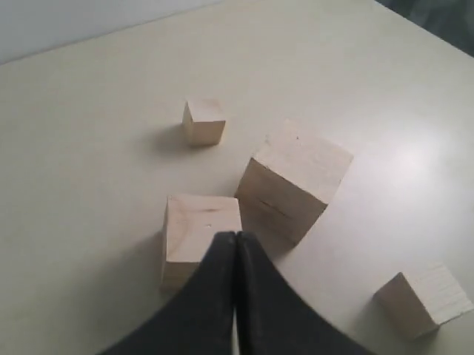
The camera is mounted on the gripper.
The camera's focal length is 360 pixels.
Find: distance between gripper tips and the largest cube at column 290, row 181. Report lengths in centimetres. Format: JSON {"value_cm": 21.0}
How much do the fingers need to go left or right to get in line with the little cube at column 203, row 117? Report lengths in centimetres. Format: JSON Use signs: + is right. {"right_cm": -3.8}
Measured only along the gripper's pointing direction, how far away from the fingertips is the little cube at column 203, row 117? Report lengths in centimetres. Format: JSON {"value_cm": 29.2}
